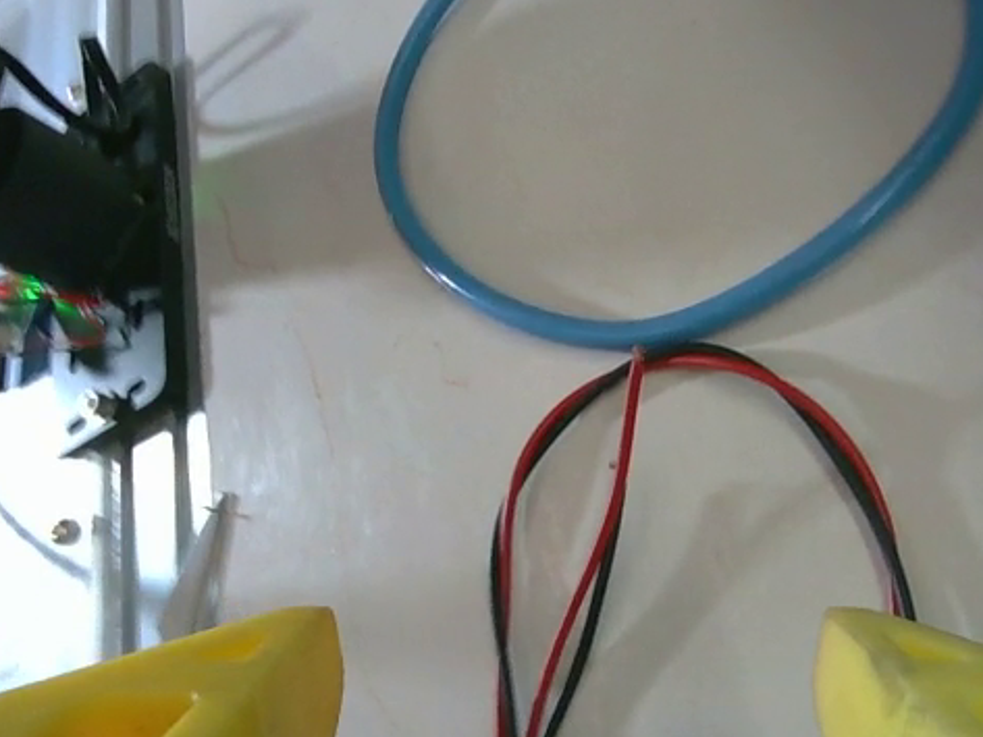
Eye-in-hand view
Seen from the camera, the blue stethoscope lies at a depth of 21 cm.
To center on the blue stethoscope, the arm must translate right.
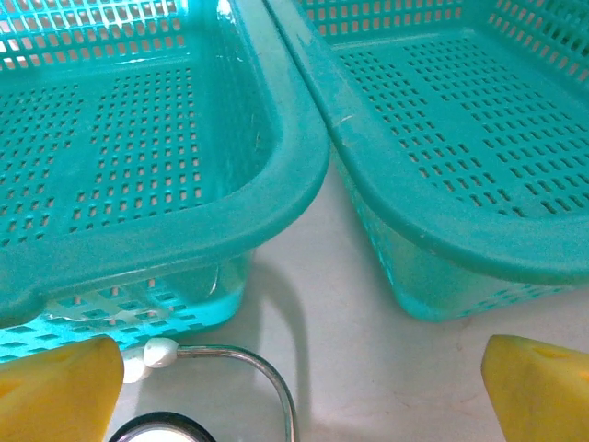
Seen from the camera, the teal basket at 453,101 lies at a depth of 28 cm.
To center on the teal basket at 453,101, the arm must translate right.
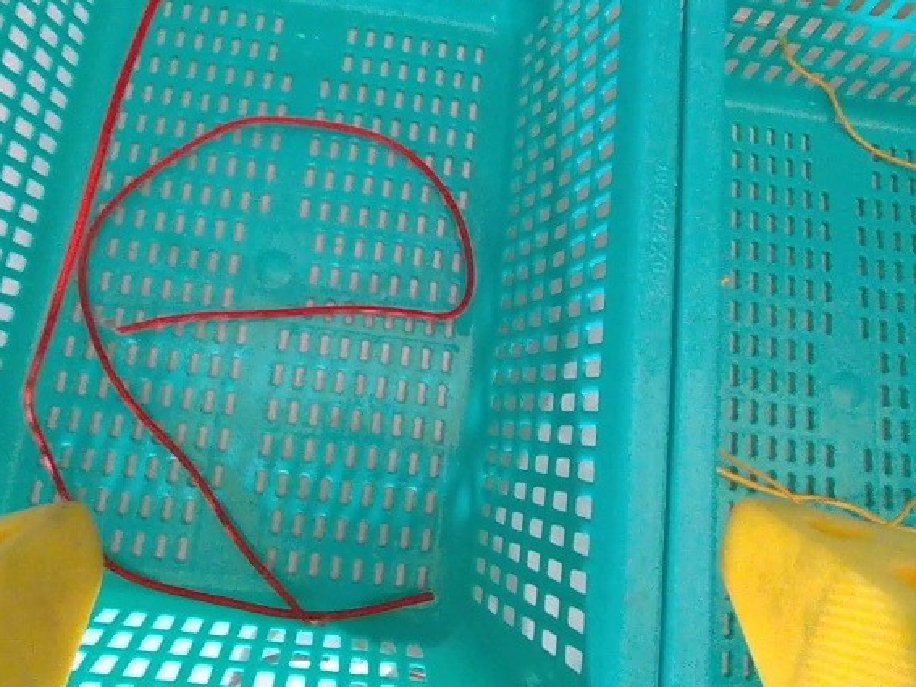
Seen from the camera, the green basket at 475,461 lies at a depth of 27 cm.
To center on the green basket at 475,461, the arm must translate right.
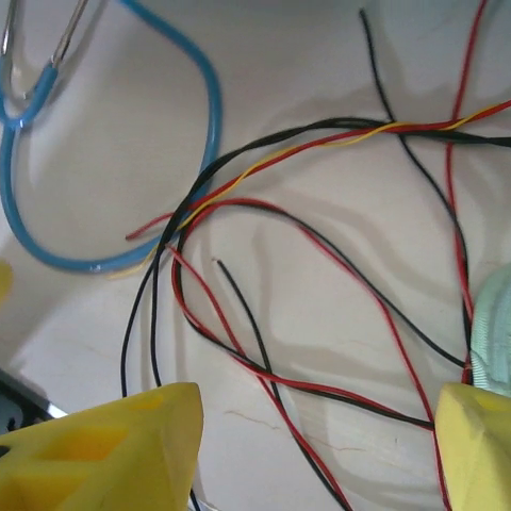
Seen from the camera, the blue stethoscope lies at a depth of 33 cm.
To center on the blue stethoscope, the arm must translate left.
